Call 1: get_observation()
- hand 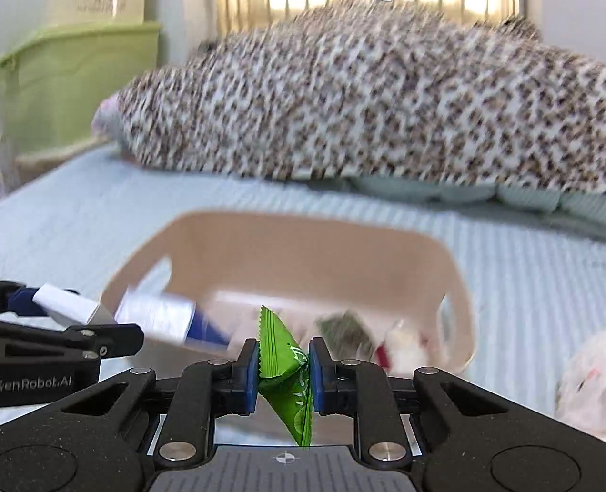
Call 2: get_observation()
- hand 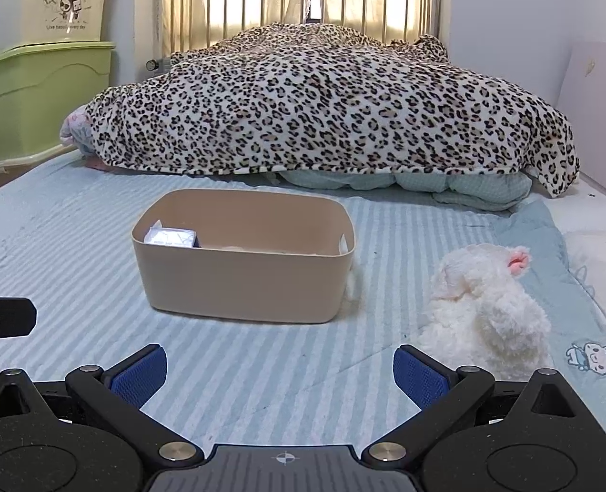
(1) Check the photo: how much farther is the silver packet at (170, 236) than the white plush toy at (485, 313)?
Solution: That's about 9.6 cm.
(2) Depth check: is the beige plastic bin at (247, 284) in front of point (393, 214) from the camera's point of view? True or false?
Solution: true
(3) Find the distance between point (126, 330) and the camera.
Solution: 43.7 cm.
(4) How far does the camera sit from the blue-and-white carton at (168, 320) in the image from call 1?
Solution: About 23.8 cm from the camera.
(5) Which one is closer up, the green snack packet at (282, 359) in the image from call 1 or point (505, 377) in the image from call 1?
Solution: Closer: the green snack packet at (282, 359) in the image from call 1
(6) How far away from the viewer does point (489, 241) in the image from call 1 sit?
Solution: 56.3 cm or so.
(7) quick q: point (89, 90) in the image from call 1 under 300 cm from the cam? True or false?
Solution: true
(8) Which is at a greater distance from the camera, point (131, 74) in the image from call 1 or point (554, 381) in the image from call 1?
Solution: Probably point (131, 74) in the image from call 1.
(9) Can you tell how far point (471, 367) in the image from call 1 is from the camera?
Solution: It's roughly 33.6 cm from the lens.
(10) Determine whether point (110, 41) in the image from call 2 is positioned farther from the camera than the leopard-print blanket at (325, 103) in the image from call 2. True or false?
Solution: true
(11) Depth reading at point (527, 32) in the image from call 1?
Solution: 93.5 cm, roughly.
